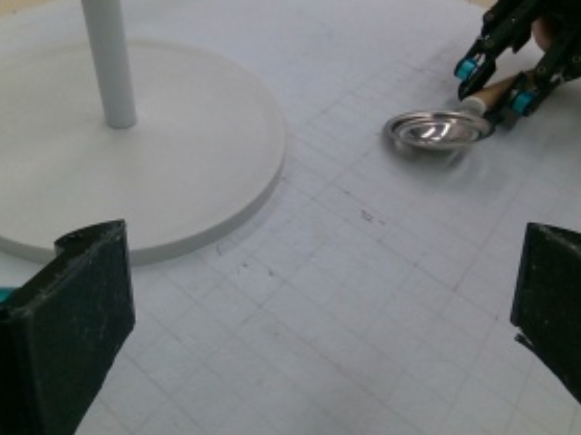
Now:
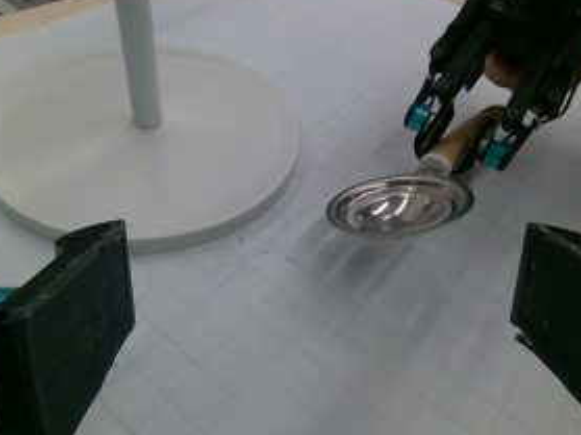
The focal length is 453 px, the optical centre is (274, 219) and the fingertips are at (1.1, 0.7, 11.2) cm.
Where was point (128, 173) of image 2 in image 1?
[97, 178]
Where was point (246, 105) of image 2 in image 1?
[228, 102]
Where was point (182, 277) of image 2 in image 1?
[153, 294]
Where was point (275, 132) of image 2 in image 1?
[260, 131]
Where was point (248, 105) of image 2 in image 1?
[231, 102]
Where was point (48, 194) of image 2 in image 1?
[9, 202]
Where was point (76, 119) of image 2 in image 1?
[42, 117]
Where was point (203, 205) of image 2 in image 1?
[178, 212]
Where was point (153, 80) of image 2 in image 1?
[123, 75]
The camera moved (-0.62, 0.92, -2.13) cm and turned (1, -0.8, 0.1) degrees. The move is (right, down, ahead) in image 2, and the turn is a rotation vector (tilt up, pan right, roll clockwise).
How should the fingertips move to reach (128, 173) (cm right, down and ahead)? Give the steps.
Match in image 1: (97, 178)
Lens distortion: small
Corrected for the turn = (97, 178) rotated by (-1, 0.8, -0.1) degrees = (104, 186)
Parallax in x = 104 - 128 = -24 px
Pixels from centre = 104 - 274 = -170 px
Depth = (focal length * move right - pixels from centre * move ahead) / parallax = (453 * (-0.62) - (-170) * (-2.13)) / (-24) = (-280.86 - 362.1) / (-24) = -642.96 / (-24) = 26.8 cm
Right of the camera = (x - centre x) * depth / focal length = (128 - 274) * 26.8 / 453 = -8.6 cm
Down from the camera = (y - centre y) * depth / focal length = (173 - 219) * 26.8 / 453 = -2.7 cm
Offset = (right, down, depth) - fingertips = (-8.6, -2.7, 26.8) - (1.1, 0.7, 11.2) = (-9.7, -3.4, 15.6) cm
Is that point where the fingertips would close? no
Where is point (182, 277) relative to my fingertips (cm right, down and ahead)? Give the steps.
Match in image 1: (153, 294)
Lens distortion: small
Corrected for the turn = (153, 294) rotated by (-1, 0.8, -0.1) degrees = (160, 302)
Parallax in y = 302 - 277 = 25 px
Pixels from centre = 302 - 219 = 83 px
Depth = (focal length * move down - pixels from centre * move ahead) / parallax = (453 * 0.92 - 83 * (-2.13)) / 25 = (416.76 - (-176.79)) / 25 = 593.55 / 25 = 23.7 cm
Right of the camera = (x - centre x) * depth / focal length = (182 - 274) * 23.7 / 453 = -4.8 cm
Down from the camera = (y - centre y) * depth / focal length = (277 - 219) * 23.7 / 453 = 3.0 cm
Offset = (right, down, depth) - fingertips = (-4.8, 3.0, 23.7) - (1.1, 0.7, 11.2) = (-5.9, 2.3, 12.5) cm
Is that point where the fingertips would close? no
